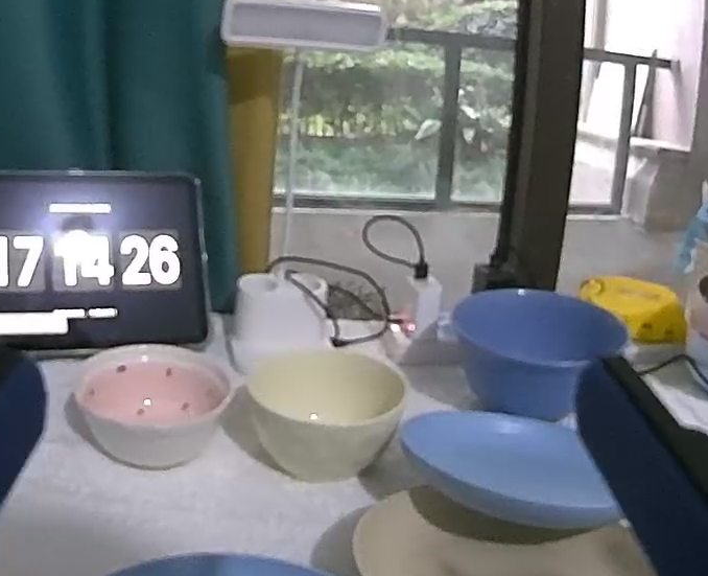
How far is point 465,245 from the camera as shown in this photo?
3.106 feet

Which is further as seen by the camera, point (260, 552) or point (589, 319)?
point (589, 319)

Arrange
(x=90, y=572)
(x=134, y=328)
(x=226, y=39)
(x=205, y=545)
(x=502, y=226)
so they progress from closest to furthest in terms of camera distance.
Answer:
(x=90, y=572) → (x=205, y=545) → (x=226, y=39) → (x=134, y=328) → (x=502, y=226)

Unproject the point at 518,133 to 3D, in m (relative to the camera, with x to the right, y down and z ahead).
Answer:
(0.216, -0.195, 0.796)

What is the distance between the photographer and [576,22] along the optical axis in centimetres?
71.8

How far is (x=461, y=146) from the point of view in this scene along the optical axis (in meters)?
0.892

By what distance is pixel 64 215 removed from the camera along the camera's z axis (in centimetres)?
57.0

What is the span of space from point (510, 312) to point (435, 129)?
360 millimetres

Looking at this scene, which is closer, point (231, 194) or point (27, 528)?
point (27, 528)

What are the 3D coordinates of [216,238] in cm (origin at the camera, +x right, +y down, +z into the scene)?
(-14.3, -5.0, 65.7)

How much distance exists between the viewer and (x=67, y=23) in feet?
1.816

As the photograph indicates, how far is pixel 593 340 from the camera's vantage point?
592 millimetres

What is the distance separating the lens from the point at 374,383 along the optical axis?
512mm

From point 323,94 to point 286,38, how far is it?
30.0cm

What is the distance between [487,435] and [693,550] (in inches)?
17.22

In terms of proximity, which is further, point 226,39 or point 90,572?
point 226,39

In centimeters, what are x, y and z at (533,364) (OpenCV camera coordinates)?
(14.0, 6.3, 48.9)

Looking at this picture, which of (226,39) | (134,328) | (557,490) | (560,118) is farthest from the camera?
(560,118)

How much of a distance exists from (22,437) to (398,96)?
32.16 inches

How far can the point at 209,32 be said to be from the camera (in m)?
0.549

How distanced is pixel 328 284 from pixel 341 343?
6.8 cm

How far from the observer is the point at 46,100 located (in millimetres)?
570

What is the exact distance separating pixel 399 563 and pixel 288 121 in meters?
0.444
